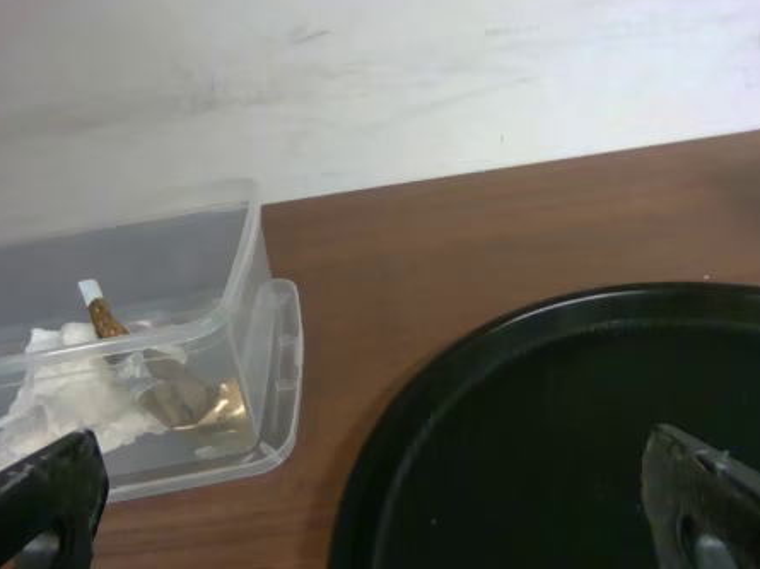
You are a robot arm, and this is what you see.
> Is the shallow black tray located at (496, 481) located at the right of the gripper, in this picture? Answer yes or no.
Yes.
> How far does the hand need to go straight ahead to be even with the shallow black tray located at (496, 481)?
0.131 m.
